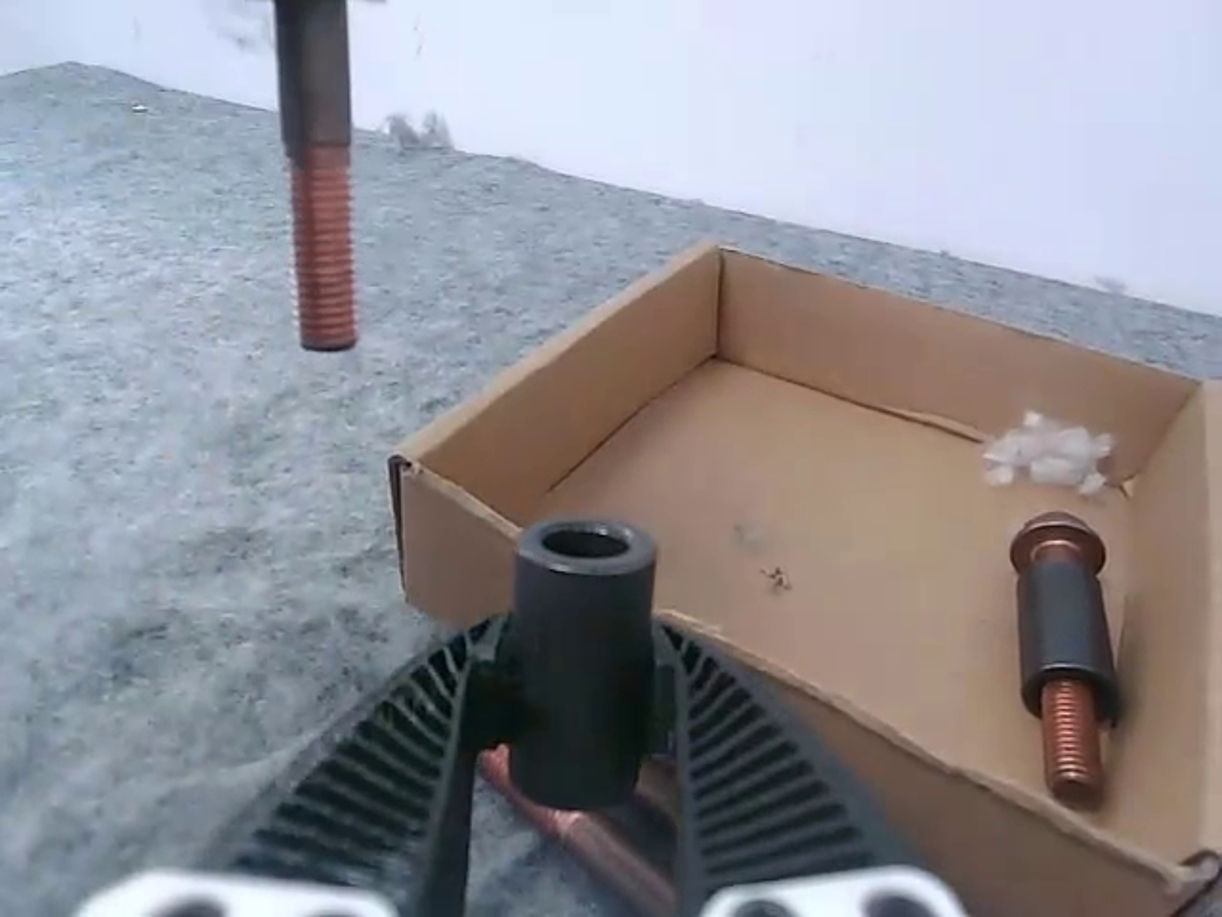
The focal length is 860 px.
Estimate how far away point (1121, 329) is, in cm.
34.8
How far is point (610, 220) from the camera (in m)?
0.421
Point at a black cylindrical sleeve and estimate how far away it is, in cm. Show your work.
Location: (583, 583)
Edges: (577, 809), (582, 520)
Size in pixels = sqrt((582 - 577)^2 + (809 - 520)^2) = 289 px
Actual size ≈ 3.7 cm
Distance = focal length * actual size / size in pixels = 860 * 3.7 / 289 = 11.0 cm
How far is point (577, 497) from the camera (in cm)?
23.3
